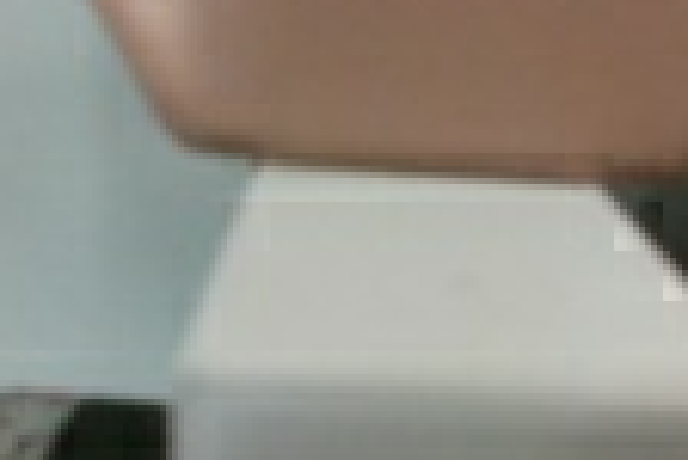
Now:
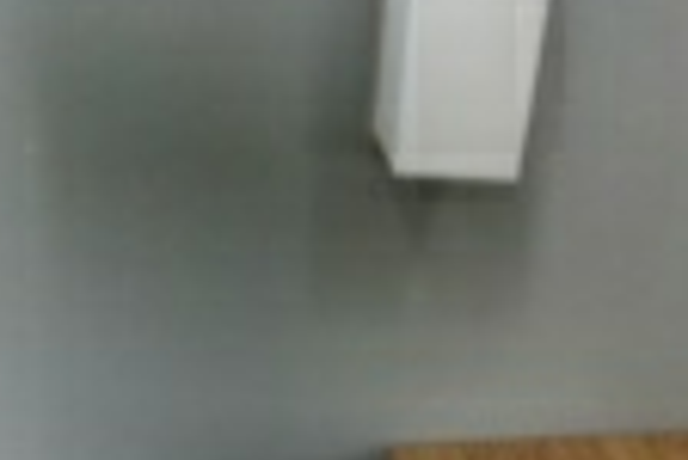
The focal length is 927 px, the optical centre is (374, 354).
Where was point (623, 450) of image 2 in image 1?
out of view
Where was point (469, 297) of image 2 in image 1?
out of view
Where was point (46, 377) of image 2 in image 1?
out of view
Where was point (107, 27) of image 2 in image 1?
out of view
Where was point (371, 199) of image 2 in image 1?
out of view
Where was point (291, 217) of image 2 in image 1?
out of view
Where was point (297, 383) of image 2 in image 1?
out of view
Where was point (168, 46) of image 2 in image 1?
out of view
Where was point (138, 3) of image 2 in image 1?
out of view
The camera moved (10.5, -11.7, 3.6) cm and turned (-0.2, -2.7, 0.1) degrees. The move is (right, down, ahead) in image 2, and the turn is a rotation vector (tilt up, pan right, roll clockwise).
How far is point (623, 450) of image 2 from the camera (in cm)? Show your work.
In image 1: out of view, so can't triangulate
Estimated depth ≈ 20.6 cm
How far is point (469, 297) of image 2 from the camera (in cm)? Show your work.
In image 1: out of view, so can't triangulate
Estimated depth ≈ 19.5 cm
